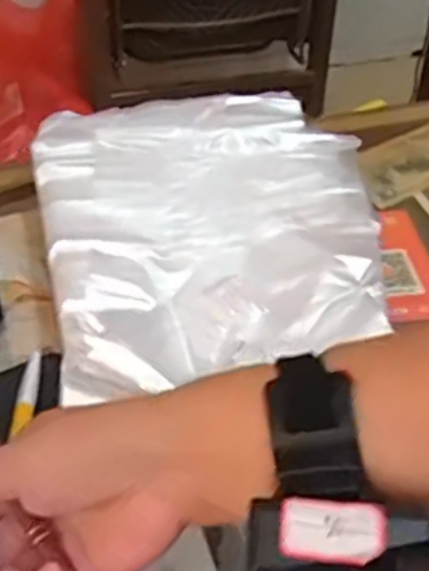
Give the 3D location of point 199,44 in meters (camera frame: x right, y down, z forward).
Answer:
(-0.039, -0.624, 2.033)

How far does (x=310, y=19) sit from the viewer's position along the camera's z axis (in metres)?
2.035

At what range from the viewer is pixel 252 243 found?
602 mm

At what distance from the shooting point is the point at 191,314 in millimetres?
555

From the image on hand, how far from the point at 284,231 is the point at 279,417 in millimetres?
292

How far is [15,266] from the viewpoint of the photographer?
2.015 ft

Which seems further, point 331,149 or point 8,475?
point 331,149

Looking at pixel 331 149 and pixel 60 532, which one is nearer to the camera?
pixel 60 532

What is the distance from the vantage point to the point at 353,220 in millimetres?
627

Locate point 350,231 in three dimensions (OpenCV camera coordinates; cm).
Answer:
(10.5, -4.3, 61.5)

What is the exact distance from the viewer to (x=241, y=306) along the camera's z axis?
1.846ft

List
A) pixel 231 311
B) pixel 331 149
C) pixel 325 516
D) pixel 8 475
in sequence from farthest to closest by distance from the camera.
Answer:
pixel 331 149, pixel 231 311, pixel 8 475, pixel 325 516

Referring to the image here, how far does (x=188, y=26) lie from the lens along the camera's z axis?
6.542 feet

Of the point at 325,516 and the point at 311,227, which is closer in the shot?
the point at 325,516

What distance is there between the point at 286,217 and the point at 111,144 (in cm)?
15.4

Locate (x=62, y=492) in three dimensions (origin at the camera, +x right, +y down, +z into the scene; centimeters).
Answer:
(-6.5, 8.8, 34.9)

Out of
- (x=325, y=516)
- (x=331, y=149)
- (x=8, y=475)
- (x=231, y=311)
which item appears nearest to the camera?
(x=325, y=516)

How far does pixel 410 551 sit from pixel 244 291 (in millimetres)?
284

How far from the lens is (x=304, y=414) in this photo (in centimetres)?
33.1

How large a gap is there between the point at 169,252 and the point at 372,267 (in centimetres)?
15.2

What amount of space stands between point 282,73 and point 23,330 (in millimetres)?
1718

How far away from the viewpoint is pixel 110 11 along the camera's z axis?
191.2 cm

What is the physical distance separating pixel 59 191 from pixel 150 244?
0.278 feet
